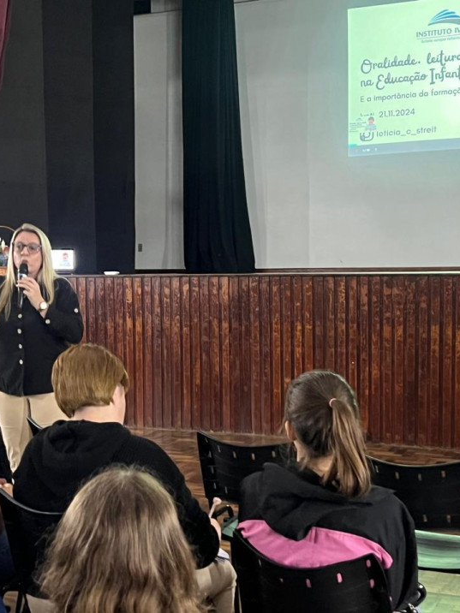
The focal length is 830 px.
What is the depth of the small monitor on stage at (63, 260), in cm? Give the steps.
Edges: (51, 260), (75, 260)
Physical size ≈ 22.4 cm
Size in the image = 75 - 51 = 24 px
Distance from the camera = focal length × physical size / size in the image = 830 × 22.4 / 24 = 774.7 cm
